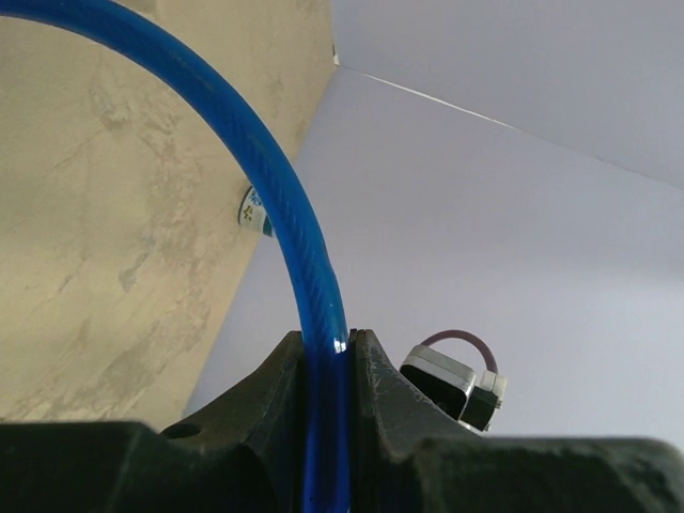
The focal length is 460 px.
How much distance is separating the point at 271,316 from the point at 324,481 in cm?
70.2

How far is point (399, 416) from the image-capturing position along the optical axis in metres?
0.078

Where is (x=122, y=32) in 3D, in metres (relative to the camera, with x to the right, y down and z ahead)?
(-0.054, -0.055, 0.115)

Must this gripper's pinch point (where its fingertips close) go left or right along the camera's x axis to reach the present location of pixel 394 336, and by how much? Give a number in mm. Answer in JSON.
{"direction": "right", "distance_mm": 94}

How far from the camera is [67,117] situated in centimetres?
28.7

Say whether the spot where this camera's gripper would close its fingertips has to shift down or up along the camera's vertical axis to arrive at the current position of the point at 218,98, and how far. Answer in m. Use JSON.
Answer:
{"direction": "up", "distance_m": 0.065}

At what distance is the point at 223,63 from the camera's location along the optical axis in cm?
44.7

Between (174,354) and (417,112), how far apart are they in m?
0.596

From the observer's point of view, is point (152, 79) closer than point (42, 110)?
No

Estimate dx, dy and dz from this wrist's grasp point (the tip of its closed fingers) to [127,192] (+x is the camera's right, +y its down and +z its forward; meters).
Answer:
(-0.171, -0.078, 0.228)

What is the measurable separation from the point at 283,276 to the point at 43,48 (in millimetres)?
582

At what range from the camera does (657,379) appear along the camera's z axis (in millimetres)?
756

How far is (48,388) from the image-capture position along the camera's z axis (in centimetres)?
37.3

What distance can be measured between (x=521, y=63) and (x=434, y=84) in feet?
0.575

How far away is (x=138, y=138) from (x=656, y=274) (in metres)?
0.841

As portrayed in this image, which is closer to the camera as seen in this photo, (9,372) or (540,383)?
(9,372)

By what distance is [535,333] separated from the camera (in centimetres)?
78.1

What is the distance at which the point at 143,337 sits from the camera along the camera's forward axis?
0.506 metres

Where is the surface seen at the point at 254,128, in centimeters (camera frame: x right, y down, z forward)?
(-2.2, -3.2, 11.6)

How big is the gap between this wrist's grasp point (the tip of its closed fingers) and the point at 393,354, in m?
0.661

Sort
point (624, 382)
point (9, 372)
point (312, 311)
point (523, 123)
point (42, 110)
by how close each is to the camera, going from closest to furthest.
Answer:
1. point (312, 311)
2. point (42, 110)
3. point (9, 372)
4. point (624, 382)
5. point (523, 123)

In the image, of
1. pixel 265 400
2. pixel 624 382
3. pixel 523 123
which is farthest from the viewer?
pixel 523 123

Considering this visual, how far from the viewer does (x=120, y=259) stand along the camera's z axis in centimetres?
40.4

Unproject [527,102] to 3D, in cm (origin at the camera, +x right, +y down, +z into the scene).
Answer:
(31.3, -26.1, 76.3)

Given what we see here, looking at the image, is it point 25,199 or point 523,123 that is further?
point 523,123

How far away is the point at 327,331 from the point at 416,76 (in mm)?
794

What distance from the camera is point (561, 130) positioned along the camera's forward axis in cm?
80.5
